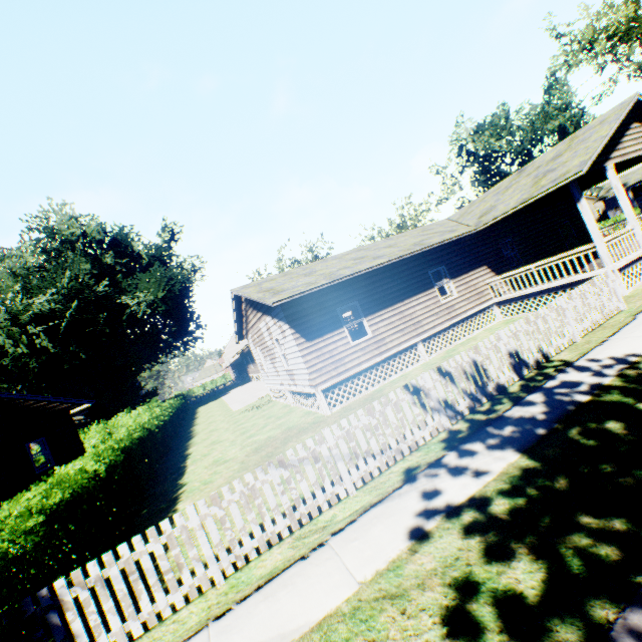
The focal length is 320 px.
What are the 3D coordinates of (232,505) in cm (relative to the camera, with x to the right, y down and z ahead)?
(-144, 298, 520)

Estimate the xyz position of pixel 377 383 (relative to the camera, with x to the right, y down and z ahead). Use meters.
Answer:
(2.29, 2.53, 12.95)

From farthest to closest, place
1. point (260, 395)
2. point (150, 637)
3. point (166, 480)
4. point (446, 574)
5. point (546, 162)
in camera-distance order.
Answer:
point (260, 395)
point (546, 162)
point (166, 480)
point (150, 637)
point (446, 574)

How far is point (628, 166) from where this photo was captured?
15531 millimetres

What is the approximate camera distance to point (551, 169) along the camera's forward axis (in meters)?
13.0

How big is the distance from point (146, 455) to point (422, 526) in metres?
12.5

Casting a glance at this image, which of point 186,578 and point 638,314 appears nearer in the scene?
point 186,578

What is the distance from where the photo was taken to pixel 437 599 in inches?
126

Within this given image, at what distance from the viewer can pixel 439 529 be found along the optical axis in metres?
4.08

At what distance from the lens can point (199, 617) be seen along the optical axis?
14.7 feet

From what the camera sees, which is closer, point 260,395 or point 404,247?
point 404,247

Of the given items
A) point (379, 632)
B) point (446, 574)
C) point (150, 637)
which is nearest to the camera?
point (379, 632)

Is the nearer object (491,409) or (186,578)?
(186,578)

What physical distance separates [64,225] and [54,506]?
4376 centimetres

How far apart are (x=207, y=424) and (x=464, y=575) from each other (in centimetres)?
2221

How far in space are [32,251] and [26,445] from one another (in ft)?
106

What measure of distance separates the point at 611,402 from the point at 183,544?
27.9 feet

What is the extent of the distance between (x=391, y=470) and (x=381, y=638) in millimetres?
3224

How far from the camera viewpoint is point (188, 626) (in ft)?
14.4

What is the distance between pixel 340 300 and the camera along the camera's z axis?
42.4 ft

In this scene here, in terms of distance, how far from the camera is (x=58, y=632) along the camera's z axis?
425 cm

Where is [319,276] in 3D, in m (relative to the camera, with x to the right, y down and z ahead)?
(-0.06, -1.83, 13.15)

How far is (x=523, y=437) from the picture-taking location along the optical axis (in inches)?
207
